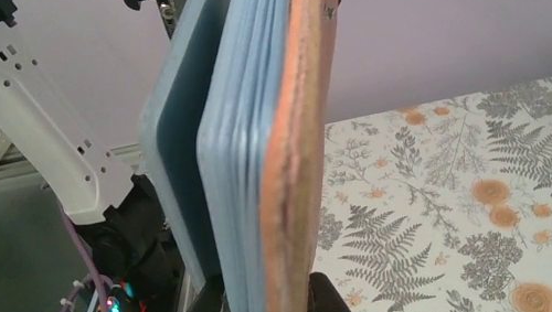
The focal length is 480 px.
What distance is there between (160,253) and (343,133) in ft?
1.069

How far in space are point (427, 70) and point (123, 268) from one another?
0.527m

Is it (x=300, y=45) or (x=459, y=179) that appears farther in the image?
(x=459, y=179)

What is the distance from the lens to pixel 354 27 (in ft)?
2.278

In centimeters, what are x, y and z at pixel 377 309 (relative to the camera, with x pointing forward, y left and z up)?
(48.2, -10.0, -15.2)

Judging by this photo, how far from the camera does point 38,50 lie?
28.35 inches

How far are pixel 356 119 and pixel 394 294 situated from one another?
315 millimetres

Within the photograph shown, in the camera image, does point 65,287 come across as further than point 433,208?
Yes

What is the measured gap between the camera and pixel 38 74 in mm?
403

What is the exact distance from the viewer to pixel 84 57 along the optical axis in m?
0.728

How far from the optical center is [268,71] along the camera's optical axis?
0.060m

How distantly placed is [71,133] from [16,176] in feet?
1.709

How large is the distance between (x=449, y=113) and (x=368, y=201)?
20.5 centimetres

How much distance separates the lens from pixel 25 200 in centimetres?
78.4

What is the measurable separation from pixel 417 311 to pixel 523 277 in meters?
0.108

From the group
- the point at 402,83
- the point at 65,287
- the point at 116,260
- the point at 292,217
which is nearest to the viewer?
the point at 292,217

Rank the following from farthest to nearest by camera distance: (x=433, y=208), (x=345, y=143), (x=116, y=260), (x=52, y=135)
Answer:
(x=345, y=143) → (x=433, y=208) → (x=116, y=260) → (x=52, y=135)

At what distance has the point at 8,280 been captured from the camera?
64.3 cm

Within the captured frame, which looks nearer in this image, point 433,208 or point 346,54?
point 433,208

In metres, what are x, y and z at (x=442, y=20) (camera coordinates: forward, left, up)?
(0.685, -0.242, 0.198)

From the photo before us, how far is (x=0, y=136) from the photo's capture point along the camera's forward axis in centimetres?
93.5

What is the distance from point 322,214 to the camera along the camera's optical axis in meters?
0.600

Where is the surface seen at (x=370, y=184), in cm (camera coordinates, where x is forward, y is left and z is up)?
(61.8, -12.1, -3.6)
